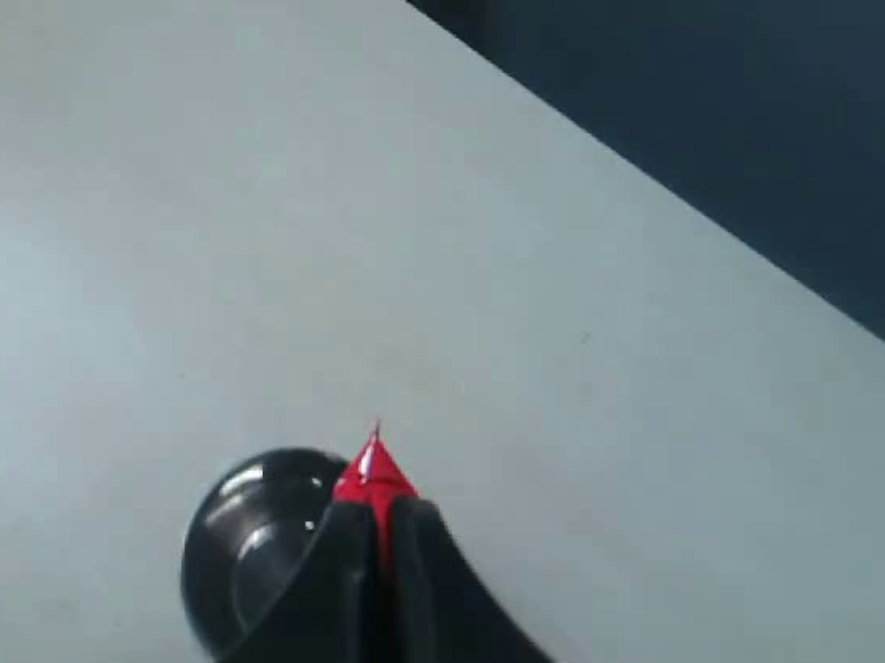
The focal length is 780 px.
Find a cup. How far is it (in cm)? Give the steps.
Location: (249, 539)
Edge pixels: (198, 637), (292, 448)
Apparent span = √((292 − 198)² + (637 − 448)²) = 211 px
Real span ≈ 6.0 cm
Depth = focal length × real span / apparent span = 780 × 6.0 / 211 = 22.2 cm
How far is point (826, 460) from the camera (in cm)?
34.4
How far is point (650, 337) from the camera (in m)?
0.361
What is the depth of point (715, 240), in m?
0.388
